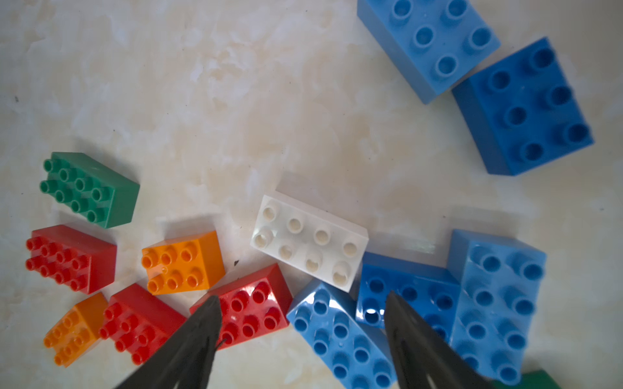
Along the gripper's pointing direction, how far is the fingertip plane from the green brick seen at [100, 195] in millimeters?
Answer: 70
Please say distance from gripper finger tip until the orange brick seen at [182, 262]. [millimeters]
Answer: 97
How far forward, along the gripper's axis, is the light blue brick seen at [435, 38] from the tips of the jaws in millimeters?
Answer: 61
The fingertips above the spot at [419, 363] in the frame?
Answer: yes
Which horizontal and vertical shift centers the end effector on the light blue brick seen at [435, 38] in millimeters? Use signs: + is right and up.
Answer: (62, 101)
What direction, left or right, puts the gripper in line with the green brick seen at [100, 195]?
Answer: left
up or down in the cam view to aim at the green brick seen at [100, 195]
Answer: up
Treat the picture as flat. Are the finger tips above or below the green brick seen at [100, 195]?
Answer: below
